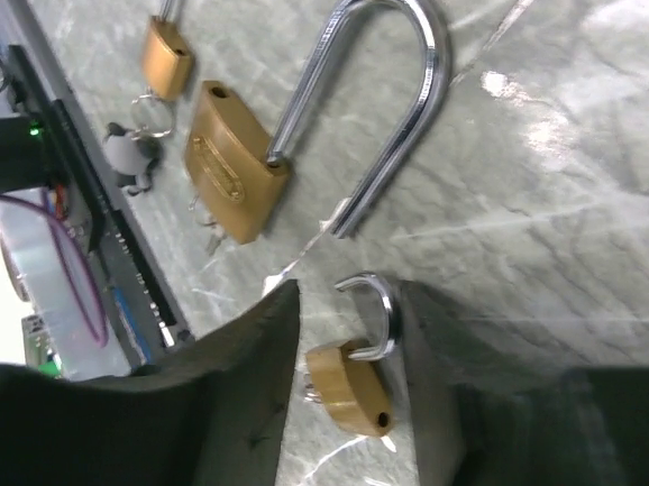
Input: Would the left-right distance between the brass padlock at (238, 188) and the small padlock at (348, 385) start shrinking if the brass padlock at (238, 188) rolled toward the right of the picture?
Output: yes
Input: If this shot were printed on clear film and looked at from the front, would the brass padlock at (238, 188) appear on the left or right of the small padlock at (348, 385)?
Output: left
